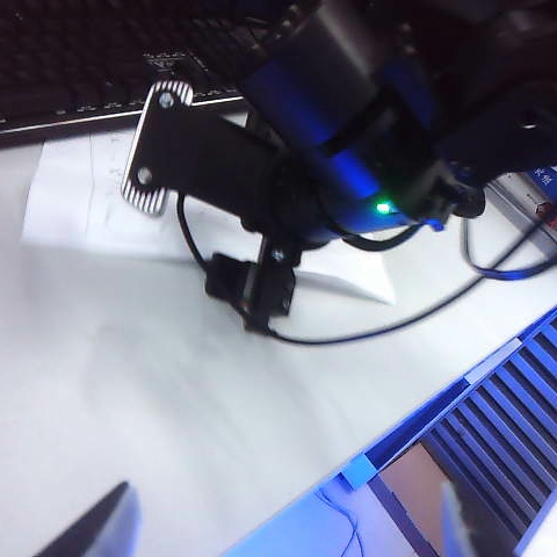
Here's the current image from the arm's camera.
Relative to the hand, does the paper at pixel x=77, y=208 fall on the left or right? Left.
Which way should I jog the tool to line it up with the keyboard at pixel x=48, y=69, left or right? Left.
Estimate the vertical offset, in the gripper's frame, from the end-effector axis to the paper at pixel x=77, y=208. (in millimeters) Down by 60 mm.
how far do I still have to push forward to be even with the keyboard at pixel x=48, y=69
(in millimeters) Approx. 374 mm.
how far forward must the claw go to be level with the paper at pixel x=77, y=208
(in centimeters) Approx. 29.1 cm.
